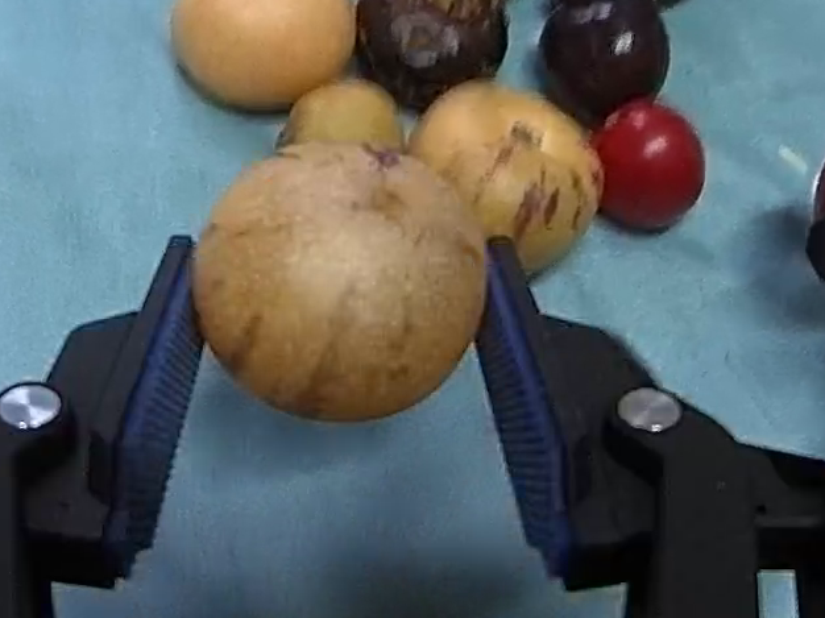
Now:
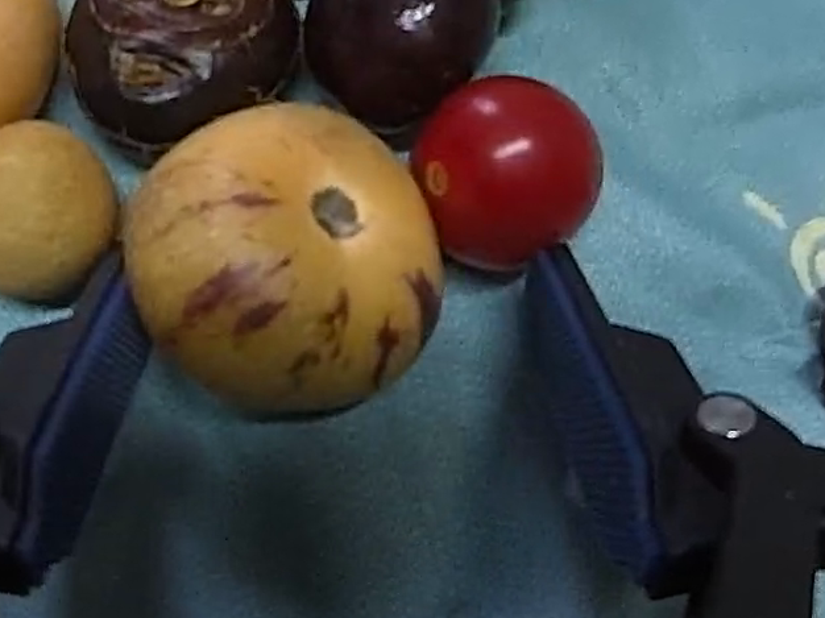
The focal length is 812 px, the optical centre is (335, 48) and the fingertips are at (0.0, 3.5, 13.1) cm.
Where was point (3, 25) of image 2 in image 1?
[327, 14]
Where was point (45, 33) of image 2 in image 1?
[348, 21]
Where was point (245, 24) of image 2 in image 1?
[480, 20]
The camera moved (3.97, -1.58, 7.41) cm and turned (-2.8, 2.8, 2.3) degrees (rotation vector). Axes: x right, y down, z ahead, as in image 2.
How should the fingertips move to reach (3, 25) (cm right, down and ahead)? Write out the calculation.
Match in image 1: (327, 14)
Lens distortion: too large to triangulate
Depth ≈ 11.7 cm
Right of the camera ≈ -5.1 cm
Down from the camera ≈ -0.4 cm
From the fingertips = (right, down, depth) - fingertips = (-5.1, -0.4, 11.7) - (0.0, 3.5, 13.1) = (-5.1, -3.9, -1.4) cm
Would closing now pinch that exact spot? no
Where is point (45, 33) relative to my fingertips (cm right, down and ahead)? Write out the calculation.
Match in image 1: (348, 21)
Lens distortion: small
Corrected for the turn = (348, 21) rotated by (2.8, -2.8, -2.3) degrees = (306, -19)
Disparity in x = 306 - 45 = 261 px
Pixels from centre = 306 - 335 = -29 px
Depth = (focal length · move right - pixels from centre · move ahead) / disparity = (812 · 3.97 - (-29) · 7.41) / 261 = (3223.64 - (-214.89)) / 261 = 3438.53 / 261 = 13.2 cm
Right of the camera ≈ -4.9 cm
Down from the camera ≈ -0.3 cm
From the fingertips = (right, down, depth) - fingertips = (-4.9, -0.3, 13.2) - (0.0, 3.5, 13.1) = (-4.9, -3.8, 0.1) cm
Would closing now pinch that exact spot? no
